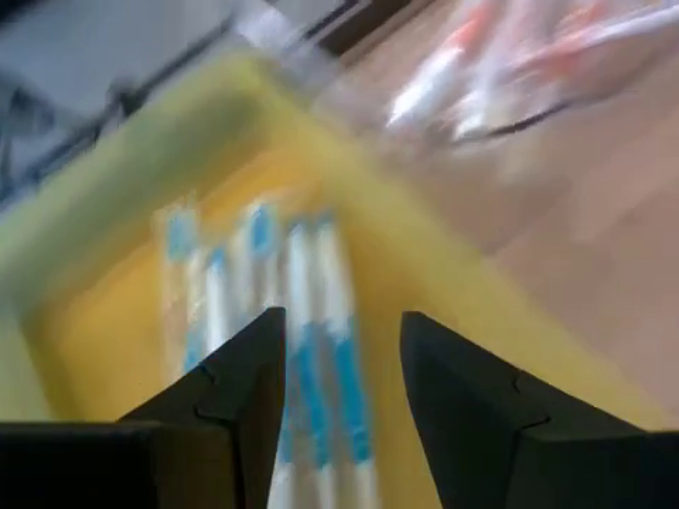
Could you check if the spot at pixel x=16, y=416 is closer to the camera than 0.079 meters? No
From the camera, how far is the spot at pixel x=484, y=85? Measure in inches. Roughly 8.6 inches
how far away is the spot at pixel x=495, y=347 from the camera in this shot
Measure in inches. Roughly 7.9 inches
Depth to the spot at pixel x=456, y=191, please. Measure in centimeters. Roughly 23.3 centimeters
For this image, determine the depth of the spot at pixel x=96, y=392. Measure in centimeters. Roughly 22.1 centimeters
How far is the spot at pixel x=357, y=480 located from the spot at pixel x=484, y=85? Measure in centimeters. Roughly 18.1 centimeters
